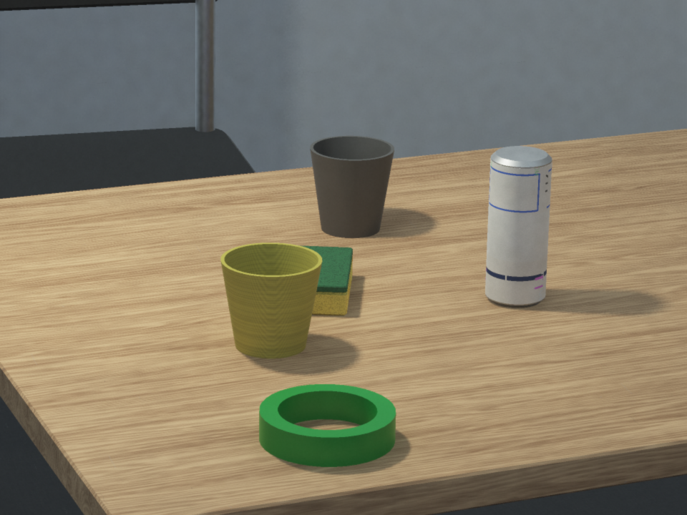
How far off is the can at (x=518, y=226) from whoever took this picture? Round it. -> 7 ft
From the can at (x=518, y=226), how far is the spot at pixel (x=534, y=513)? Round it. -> 4 ft
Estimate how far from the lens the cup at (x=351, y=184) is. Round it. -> 8 ft
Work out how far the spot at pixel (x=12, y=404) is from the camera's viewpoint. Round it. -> 7 ft
